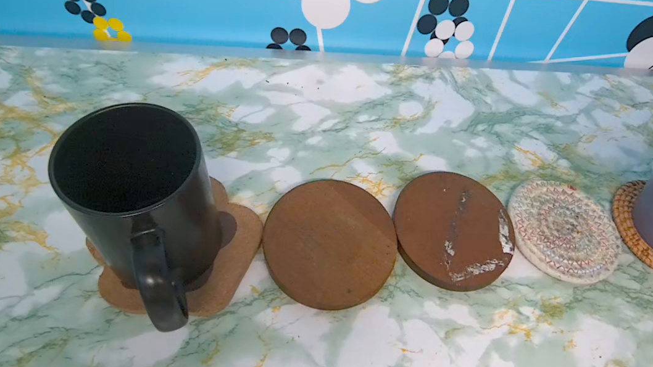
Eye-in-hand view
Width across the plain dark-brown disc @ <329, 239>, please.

10.7 cm

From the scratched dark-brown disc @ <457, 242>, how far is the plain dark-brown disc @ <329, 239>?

10.9 cm

